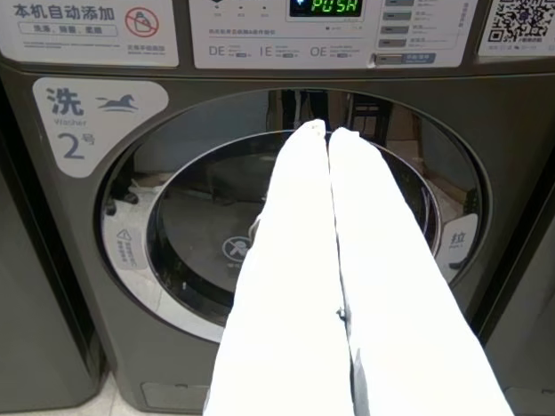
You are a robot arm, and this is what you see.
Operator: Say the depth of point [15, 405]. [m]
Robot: 1.184 meters
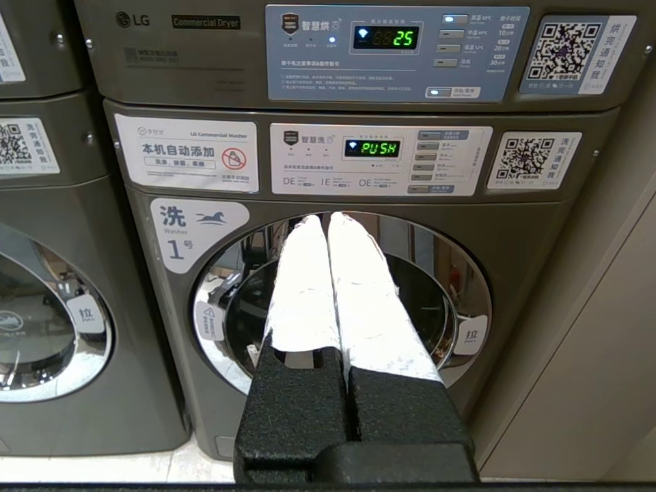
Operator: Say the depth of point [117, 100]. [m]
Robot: 0.532 meters
